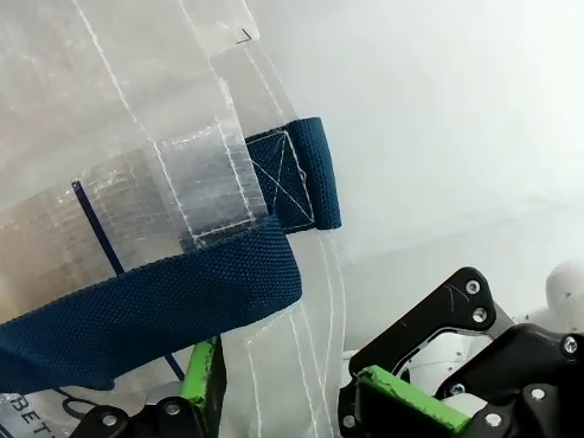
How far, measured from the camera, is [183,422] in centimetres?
9.3

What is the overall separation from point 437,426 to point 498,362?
4.5cm

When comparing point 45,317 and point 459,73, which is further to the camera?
point 459,73

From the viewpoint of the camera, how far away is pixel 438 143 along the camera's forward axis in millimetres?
1094

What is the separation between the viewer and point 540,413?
0.085 meters

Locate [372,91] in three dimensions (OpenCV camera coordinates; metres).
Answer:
(0.204, -0.332, 1.062)

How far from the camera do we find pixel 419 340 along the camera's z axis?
0.487 feet

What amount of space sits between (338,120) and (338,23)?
0.840ft

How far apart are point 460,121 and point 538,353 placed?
105.9cm

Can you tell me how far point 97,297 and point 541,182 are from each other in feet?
4.173

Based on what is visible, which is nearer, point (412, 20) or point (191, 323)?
point (191, 323)

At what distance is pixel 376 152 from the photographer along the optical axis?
3.679 ft

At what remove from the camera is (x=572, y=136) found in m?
1.040

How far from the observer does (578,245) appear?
3.595 ft

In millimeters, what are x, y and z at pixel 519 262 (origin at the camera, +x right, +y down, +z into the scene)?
(681, 124, 1157)

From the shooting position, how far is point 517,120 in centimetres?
104.6

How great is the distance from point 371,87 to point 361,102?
4.8 cm

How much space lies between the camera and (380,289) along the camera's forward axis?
1285 mm

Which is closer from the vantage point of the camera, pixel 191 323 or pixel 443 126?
pixel 191 323

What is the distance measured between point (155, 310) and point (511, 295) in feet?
4.124

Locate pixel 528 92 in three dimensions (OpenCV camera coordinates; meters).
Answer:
(0.637, -0.356, 1.013)
